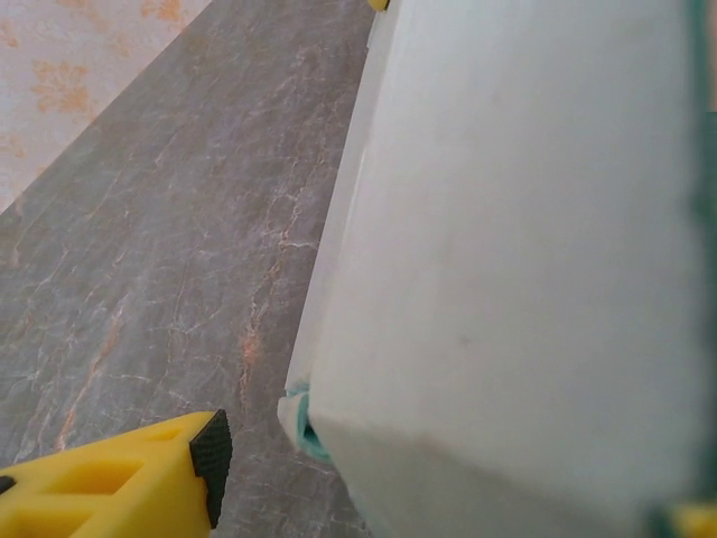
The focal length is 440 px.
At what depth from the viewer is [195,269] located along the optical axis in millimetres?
261

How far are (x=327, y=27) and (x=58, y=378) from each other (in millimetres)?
324

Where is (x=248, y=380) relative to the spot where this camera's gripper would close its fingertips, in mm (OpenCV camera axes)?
(-50, 17, 112)

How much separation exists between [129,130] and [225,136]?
129mm

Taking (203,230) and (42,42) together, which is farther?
(42,42)

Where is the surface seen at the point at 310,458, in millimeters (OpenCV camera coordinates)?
(-17, 75, 175)

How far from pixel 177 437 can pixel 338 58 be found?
31.6cm

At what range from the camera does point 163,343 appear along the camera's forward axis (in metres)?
0.238

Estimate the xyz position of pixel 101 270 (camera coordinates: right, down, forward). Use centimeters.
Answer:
(-17.0, 0.0, 29.6)

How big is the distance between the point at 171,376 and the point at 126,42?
392 millimetres

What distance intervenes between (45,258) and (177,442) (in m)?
0.329

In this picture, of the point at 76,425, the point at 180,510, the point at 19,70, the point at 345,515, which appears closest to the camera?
the point at 180,510

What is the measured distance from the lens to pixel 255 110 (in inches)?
13.17

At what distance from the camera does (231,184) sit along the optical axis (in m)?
0.294

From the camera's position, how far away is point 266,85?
34.9cm

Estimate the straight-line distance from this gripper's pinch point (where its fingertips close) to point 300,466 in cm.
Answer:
9.5

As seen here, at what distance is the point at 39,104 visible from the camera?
0.408 metres

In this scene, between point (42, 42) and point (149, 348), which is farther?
point (42, 42)

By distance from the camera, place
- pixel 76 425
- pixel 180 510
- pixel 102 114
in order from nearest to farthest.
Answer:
1. pixel 180 510
2. pixel 76 425
3. pixel 102 114

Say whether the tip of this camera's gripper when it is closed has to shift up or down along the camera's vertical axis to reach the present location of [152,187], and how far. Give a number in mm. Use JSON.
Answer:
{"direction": "up", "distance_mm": 96}

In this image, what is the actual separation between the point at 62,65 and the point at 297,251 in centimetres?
35.2

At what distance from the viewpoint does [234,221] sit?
27.2 cm

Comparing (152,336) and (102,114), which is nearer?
(152,336)

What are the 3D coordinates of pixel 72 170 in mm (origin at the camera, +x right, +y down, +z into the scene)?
(-255, -90, 397)

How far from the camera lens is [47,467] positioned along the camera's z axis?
66mm

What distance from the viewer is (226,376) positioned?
212mm

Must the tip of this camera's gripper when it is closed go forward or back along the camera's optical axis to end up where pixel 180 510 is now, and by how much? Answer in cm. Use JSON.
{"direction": "back", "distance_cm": 2.3}
